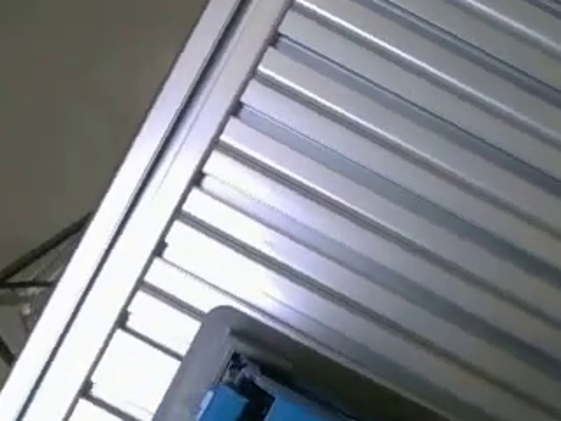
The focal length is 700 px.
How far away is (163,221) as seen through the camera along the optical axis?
351 mm

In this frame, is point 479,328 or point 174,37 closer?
point 479,328

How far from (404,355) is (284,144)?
4.79 inches

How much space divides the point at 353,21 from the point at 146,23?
0.91m

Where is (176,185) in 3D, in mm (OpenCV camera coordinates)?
(-53, -13, 354)

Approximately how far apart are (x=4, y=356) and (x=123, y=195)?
86.5 centimetres

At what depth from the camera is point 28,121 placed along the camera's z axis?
1.18 metres

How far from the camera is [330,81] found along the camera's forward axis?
1.202 feet

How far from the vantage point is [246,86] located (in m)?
0.37

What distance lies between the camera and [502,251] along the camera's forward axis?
0.36 meters

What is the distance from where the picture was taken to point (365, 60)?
36.8 cm

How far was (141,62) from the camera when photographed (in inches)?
47.44

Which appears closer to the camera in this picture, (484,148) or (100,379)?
(100,379)

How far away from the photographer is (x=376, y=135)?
1.192ft

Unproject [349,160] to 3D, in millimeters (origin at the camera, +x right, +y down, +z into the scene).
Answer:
(35, -25, 360)

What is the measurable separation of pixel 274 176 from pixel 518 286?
13.4cm

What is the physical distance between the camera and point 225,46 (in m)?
0.37

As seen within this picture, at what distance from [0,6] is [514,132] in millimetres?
1084

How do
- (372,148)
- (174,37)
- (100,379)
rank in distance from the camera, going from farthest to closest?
(174,37), (372,148), (100,379)

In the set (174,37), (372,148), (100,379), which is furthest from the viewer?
(174,37)

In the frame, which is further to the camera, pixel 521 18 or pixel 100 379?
pixel 521 18

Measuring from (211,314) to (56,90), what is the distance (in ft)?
3.13

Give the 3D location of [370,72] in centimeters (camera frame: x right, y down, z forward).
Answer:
(4.5, -6.9, 36.8)
